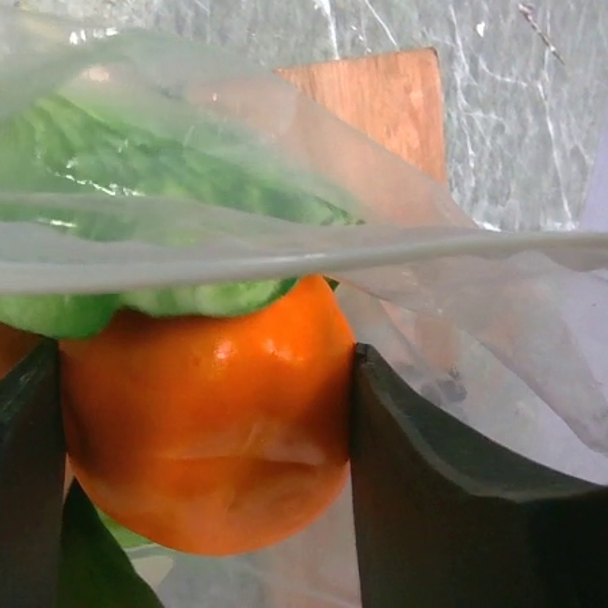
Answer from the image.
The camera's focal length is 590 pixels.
need width of the orange fruit seen at x=206, y=398
0.060m
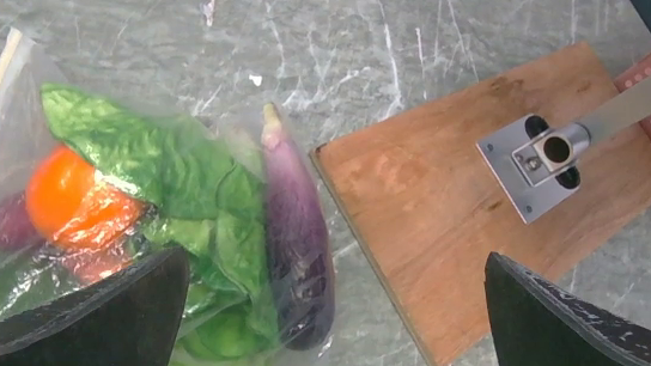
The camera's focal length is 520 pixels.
need width of the orange seen at x=80, y=211
0.053m
